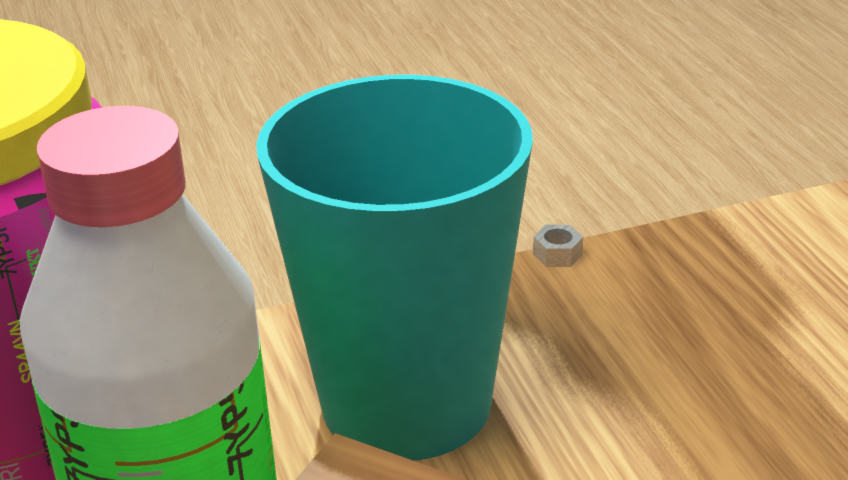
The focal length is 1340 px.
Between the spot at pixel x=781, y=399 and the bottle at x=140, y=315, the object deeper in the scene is the spot at pixel x=781, y=399.
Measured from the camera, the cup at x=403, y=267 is fourteen inches away.
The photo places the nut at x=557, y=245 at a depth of nineteen inches.
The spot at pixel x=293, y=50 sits eighty-seven inches from the camera.
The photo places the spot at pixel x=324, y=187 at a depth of sixteen inches.
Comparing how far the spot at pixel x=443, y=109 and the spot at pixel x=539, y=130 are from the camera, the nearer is the spot at pixel x=443, y=109.
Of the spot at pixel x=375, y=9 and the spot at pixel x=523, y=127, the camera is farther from the spot at pixel x=375, y=9.
